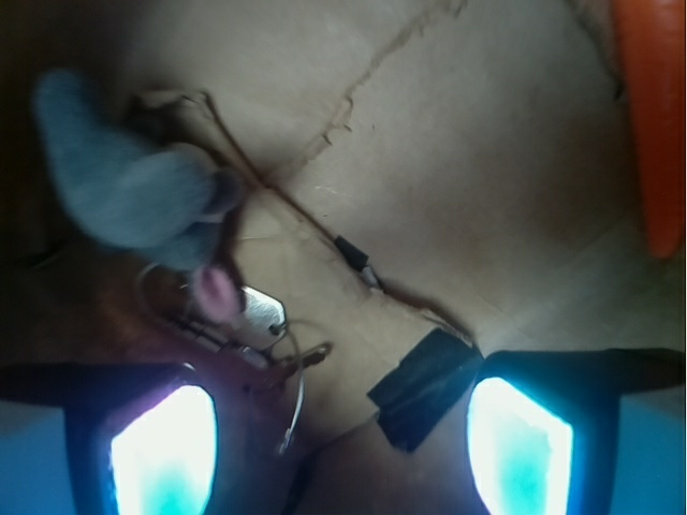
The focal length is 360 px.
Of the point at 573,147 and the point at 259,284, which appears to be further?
the point at 259,284

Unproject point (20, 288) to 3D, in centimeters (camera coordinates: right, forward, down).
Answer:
(-11.7, 12.7, 1.0)

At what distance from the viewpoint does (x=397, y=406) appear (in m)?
0.143

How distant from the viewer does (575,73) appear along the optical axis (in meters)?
0.096

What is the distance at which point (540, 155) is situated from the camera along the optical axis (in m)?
0.106

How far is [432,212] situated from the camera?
0.393 ft

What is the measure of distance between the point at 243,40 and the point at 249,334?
110mm

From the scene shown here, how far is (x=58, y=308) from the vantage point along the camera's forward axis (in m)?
0.137

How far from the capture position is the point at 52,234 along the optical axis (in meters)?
0.141

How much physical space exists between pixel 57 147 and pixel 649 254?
0.178m

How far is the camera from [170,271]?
147 millimetres

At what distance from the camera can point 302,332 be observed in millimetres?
143

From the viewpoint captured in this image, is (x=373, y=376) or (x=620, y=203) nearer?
(x=620, y=203)

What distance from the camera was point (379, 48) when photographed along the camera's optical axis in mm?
107

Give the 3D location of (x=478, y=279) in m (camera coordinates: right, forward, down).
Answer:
(0.053, 0.124, 0.006)

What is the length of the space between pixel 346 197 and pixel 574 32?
84 millimetres

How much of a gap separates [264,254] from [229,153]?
0.039 m

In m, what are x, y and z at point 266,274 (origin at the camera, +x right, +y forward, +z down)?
(-0.023, 0.139, 0.004)

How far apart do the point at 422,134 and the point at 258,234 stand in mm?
68

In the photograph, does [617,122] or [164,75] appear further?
[164,75]

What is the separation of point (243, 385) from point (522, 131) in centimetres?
14.6
